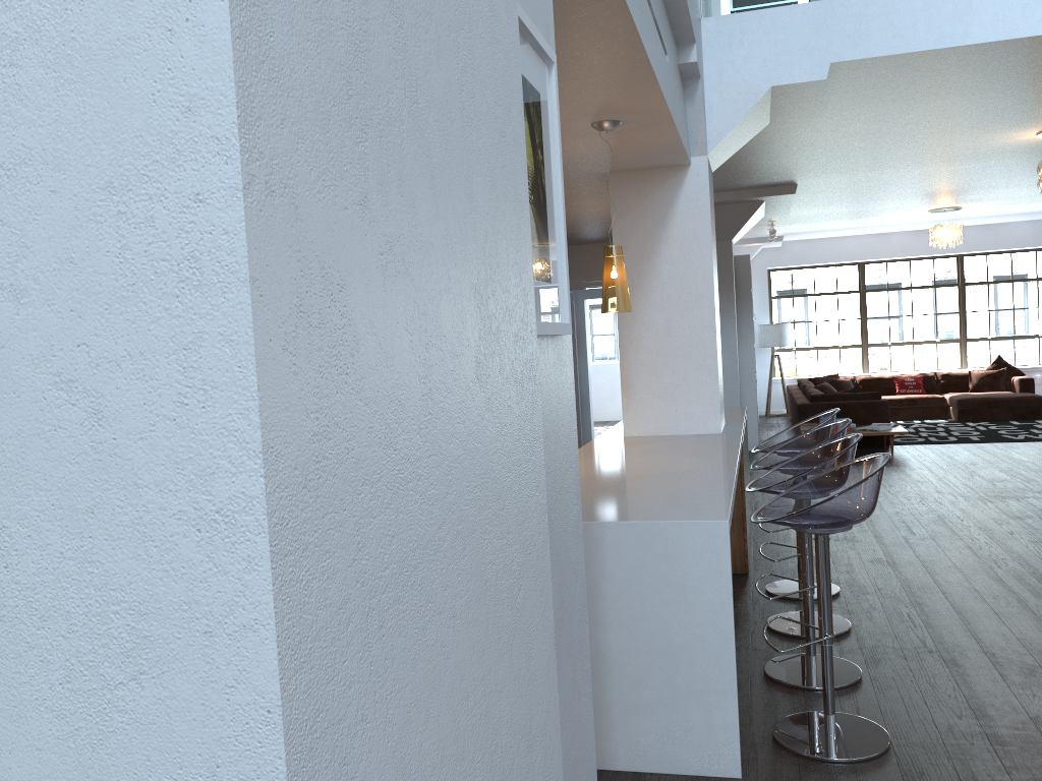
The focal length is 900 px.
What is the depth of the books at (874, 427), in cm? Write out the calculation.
Edges: (855, 427), (892, 427)
True size: about 42.8 cm
Apparent size = 892 - 855 = 37 px
Depth = focal length * true size / apparent size = 900 * 42.8 / 37 = 1041.1 cm
